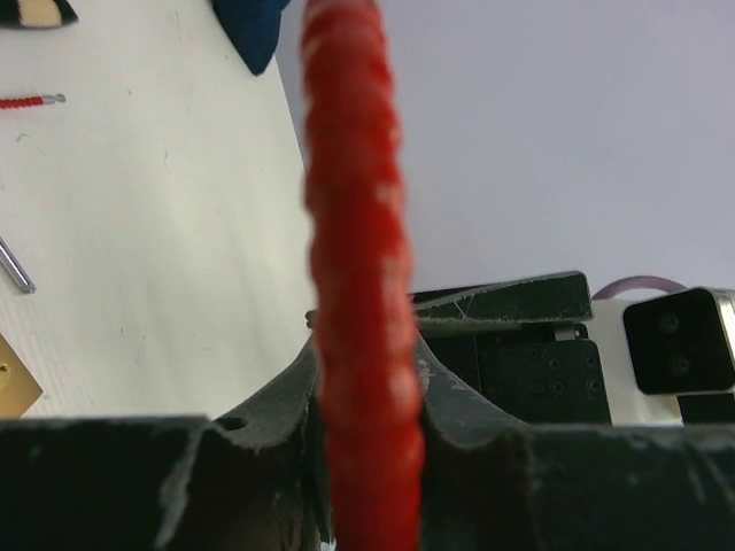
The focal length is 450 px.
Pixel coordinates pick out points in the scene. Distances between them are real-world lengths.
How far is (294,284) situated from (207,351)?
0.23 metres

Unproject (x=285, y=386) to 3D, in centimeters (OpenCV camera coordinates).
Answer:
(-1.9, 2.3, 9.3)

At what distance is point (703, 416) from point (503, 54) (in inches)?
26.82

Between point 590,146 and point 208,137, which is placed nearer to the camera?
point 208,137

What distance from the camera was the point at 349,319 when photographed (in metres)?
0.07

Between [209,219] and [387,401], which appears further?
[209,219]

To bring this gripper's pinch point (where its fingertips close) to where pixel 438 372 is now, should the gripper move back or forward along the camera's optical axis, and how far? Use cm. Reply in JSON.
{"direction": "back", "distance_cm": 4.9}

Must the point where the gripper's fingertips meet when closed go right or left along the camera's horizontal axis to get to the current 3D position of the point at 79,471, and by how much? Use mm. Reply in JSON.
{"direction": "left", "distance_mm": 19}

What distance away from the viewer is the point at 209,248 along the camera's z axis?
0.44 meters

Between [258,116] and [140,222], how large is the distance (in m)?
0.32

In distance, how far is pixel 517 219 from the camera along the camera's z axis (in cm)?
75.4

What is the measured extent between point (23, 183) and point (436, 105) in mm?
624

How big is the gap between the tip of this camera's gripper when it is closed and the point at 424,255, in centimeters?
65.7

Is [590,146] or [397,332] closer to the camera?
[397,332]

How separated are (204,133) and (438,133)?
1.358ft

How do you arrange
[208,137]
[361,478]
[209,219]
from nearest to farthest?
[361,478]
[209,219]
[208,137]

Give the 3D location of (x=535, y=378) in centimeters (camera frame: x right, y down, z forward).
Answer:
(7.1, 4.6, 19.7)

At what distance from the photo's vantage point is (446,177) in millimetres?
768

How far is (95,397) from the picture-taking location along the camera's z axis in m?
0.28

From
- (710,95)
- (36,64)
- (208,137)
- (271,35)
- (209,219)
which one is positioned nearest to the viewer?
(36,64)

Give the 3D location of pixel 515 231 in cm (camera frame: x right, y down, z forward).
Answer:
(23.8, -7.3, 75.8)

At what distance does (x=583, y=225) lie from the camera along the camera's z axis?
2.405 feet

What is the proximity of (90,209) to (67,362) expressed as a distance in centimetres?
10.8

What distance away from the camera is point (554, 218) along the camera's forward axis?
0.74m

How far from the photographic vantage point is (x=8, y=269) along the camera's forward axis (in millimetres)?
247

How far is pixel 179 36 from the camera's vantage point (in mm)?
470

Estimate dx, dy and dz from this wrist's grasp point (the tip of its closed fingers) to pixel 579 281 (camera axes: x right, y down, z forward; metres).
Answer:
(0.090, -0.016, 0.042)
